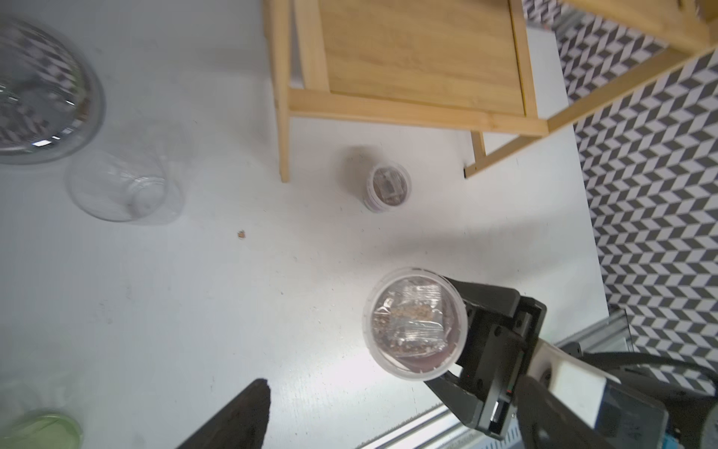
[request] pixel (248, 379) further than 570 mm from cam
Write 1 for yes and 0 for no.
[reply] 0
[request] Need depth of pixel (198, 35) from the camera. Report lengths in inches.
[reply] Approx. 13.8 in
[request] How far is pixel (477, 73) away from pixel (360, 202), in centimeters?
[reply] Approx. 22.8 cm
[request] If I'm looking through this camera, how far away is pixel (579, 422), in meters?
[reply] Approx. 0.069 m
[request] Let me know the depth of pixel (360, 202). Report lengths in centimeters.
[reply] Approx. 41.8 cm
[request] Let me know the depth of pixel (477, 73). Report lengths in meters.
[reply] Approx. 0.303 m
